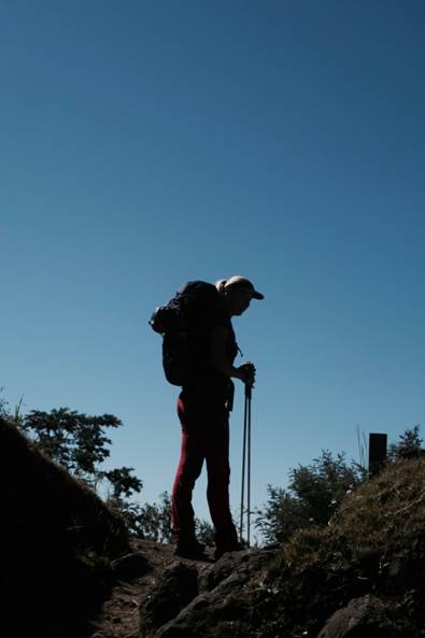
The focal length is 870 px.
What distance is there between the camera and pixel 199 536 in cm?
1473

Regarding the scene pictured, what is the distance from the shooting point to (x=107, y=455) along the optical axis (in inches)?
716

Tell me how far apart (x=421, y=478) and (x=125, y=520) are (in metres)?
6.59

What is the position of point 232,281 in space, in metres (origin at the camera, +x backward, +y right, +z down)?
(-9.43, 0.22, -0.40)

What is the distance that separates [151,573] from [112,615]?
1.85m

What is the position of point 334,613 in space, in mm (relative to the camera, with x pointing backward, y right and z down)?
(-6478, 920, 2229)

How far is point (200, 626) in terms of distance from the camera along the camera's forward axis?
22.1 feet

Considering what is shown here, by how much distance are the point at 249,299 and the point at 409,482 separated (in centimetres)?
302

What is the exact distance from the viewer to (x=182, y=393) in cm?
927

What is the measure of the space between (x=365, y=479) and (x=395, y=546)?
184 centimetres

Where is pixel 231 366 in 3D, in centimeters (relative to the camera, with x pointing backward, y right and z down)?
(-917, 20, 50)

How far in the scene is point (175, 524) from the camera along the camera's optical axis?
31.0 feet

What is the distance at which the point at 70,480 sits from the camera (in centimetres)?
1095

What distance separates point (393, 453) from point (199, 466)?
2.69 metres

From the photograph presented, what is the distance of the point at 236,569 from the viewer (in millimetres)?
7440

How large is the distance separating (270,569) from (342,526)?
70 centimetres

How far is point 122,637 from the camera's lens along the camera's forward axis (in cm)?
742

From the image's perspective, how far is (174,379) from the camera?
917cm
